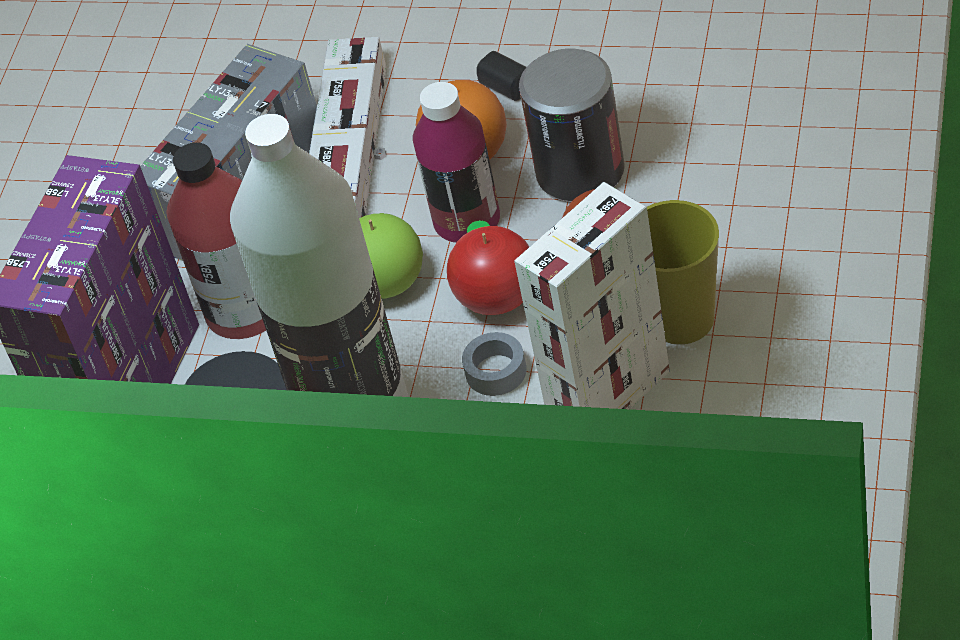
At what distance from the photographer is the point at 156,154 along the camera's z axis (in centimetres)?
192.0

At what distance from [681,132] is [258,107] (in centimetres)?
35.2

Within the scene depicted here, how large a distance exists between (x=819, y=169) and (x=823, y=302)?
0.142 meters

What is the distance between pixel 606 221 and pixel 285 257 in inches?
8.95

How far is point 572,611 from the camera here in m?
1.215

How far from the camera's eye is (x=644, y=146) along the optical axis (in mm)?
1968

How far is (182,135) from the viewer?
6.331 feet

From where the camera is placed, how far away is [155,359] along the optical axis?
1.843 metres

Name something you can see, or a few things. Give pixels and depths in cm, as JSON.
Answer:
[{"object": "box", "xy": [350, 112], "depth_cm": 199.2}]

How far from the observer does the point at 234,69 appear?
1.972 m

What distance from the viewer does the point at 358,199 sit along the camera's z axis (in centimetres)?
193.9

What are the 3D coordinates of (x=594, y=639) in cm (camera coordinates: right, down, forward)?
(6.0, 16.7, 123.2)

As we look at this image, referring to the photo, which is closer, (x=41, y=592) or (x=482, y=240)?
(x=41, y=592)

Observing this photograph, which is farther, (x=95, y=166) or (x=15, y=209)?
(x=15, y=209)

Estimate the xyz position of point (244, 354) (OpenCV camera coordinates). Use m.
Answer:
(-0.187, 0.027, 1.881)

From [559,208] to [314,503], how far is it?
0.792 meters

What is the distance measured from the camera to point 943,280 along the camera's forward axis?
9.435 ft

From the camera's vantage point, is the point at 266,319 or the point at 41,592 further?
the point at 266,319
